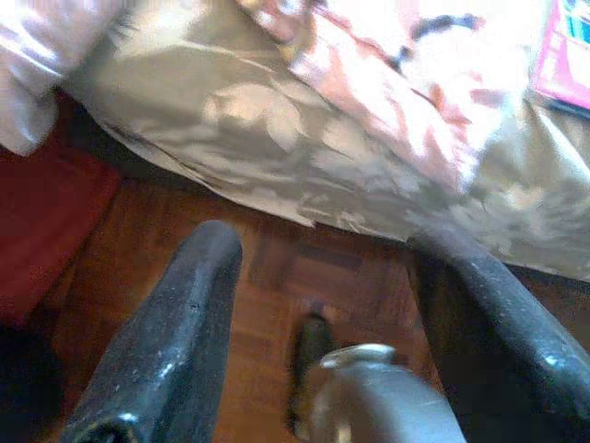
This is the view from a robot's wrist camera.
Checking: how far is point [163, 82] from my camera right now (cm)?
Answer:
31.4 centimetres
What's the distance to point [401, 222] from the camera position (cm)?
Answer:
43.0 centimetres
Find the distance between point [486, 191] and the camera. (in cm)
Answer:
33.0 centimetres
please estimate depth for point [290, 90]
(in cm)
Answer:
30.2 centimetres
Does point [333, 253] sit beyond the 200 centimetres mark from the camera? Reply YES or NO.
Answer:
NO
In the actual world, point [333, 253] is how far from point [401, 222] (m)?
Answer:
0.286 metres
